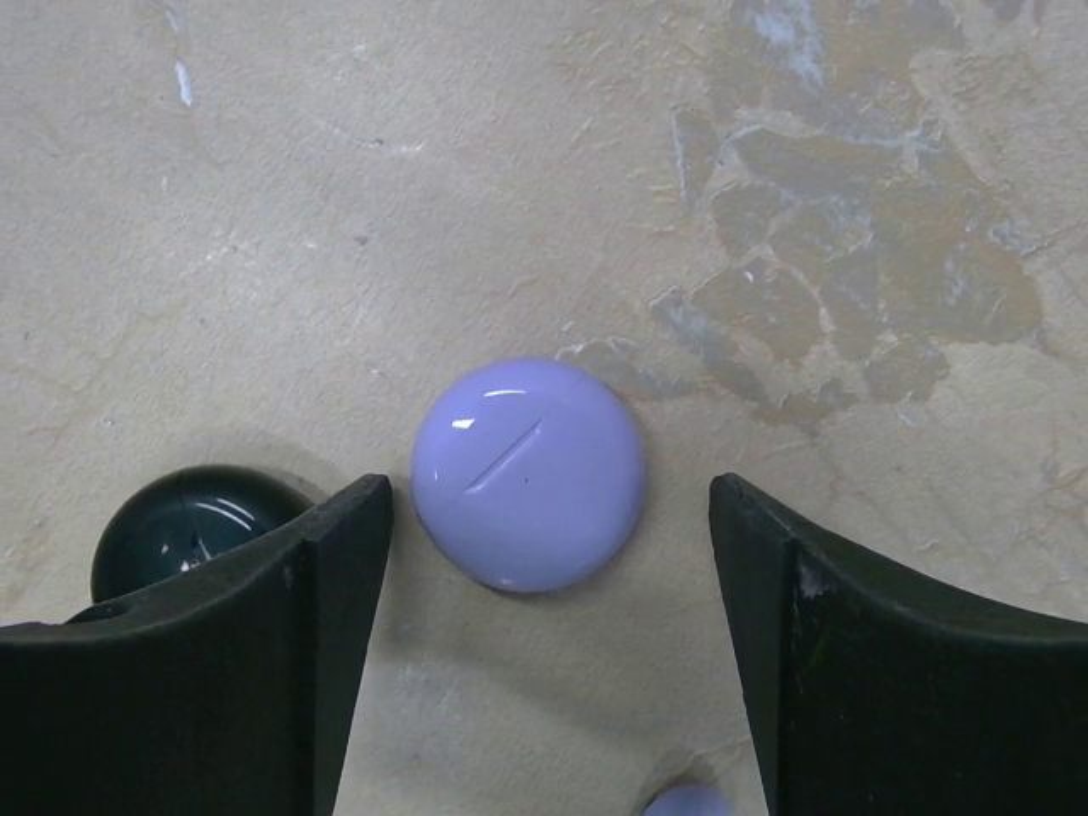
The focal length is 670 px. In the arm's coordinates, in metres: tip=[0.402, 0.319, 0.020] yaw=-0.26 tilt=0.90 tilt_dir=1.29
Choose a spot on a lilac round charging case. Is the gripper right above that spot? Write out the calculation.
Lilac round charging case: pixel (529, 473)
Spot straight below the gripper: (550, 487)
Gap right in the picture: about -0.004 m
Gap up in the picture: about 0.004 m
Picture right, in the arm's axes = (cos(yaw), sin(yaw)) = (cos(-0.26), sin(-0.26)) = (0.966, -0.257)
Picture up, in the arm's axes = (-sin(yaw), cos(yaw)) = (0.257, 0.966)
Move = gap right * picture right + gap up * picture up = -0.004 * (0.966, -0.257) + 0.004 * (0.257, 0.966) = (-0.003, 0.005) m
Target = tip + move = (0.402, 0.319) + (-0.003, 0.005) = (0.399, 0.324) m
Distance to move = sqrt((-0.003)^2 + 0.005^2) = 0.006 m
Lined up (within 0.02 m)? 0.006 < 0.02, so yes
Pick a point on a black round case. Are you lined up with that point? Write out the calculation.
Black round case: pixel (184, 531)
Spot straight below the gripper: (550, 487)
Gap right in the picture: about -0.074 m
Gap up in the picture: about -0.007 m
Picture right, in the arm's axes = (cos(yaw), sin(yaw)) = (cos(-0.26), sin(-0.26)) = (0.966, -0.257)
Picture up, in the arm's axes = (-sin(yaw), cos(yaw)) = (0.257, 0.966)
Move = gap right * picture right + gap up * picture up = -0.074 * (0.966, -0.257) + (-0.007) * (0.257, 0.966) = (-0.073, 0.012) m
Target = tip + move = (0.402, 0.319) + (-0.073, 0.012) = (0.329, 0.331) m
Distance to move = sqrt((-0.073)^2 + 0.012^2) = 0.074 m
Lined up (within 0.02 m)? 0.074 >= 0.02, so no
